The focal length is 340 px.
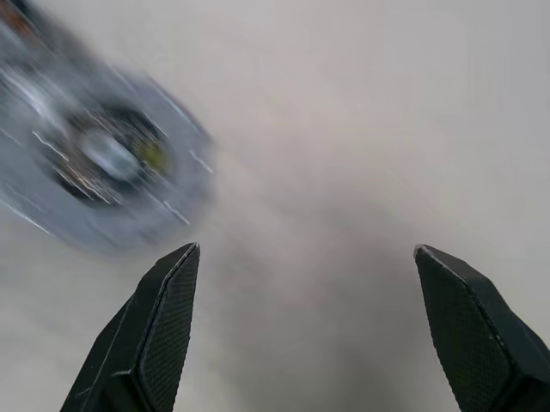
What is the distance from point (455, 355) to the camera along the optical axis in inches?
3.07

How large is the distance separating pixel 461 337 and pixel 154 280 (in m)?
0.072

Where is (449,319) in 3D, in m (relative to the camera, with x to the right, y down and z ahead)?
(0.044, 0.028, 0.082)

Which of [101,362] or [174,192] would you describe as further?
[174,192]

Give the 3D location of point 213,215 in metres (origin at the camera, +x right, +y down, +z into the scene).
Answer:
(-0.025, 0.004, 0.152)

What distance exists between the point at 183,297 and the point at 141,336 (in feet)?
0.070

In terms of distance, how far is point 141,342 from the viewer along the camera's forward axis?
6.5cm

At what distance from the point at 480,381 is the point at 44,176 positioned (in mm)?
157

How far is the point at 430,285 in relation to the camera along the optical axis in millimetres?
93

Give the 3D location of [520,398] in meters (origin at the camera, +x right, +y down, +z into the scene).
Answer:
(0.045, 0.035, 0.060)

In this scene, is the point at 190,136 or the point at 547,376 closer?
the point at 547,376

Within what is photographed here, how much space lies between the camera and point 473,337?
0.234 feet

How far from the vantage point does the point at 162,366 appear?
0.229 feet

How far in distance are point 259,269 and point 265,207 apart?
1.23 inches

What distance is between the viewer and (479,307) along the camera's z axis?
7.2cm

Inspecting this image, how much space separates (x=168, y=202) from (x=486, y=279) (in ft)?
0.389

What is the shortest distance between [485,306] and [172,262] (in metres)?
0.073

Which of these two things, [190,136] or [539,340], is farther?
[190,136]

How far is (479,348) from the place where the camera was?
0.069 meters

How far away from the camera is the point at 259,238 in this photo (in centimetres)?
15.4

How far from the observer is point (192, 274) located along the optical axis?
0.316ft
